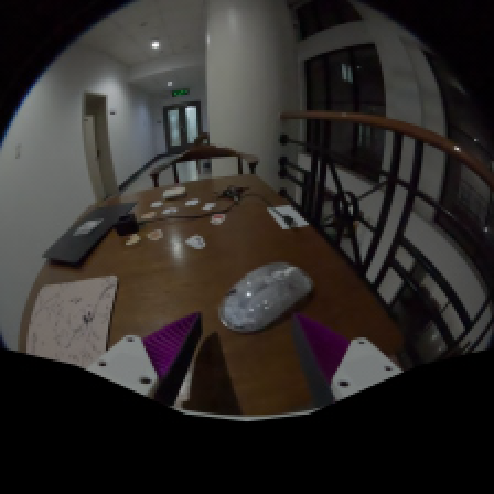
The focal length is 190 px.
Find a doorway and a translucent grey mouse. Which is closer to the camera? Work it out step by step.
Doorway: pixel (181, 122), depth ~ 543.6 cm
Translucent grey mouse: pixel (267, 290), depth ~ 22.3 cm
Compare the depths: 22.3 < 543.6
Closer: translucent grey mouse
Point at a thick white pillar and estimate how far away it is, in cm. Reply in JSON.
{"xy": [239, 104], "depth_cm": 121.6}
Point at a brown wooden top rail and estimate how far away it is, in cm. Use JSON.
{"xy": [301, 115], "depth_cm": 99.6}
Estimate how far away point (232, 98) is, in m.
1.201
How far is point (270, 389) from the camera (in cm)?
14.6
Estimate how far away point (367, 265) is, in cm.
76.2
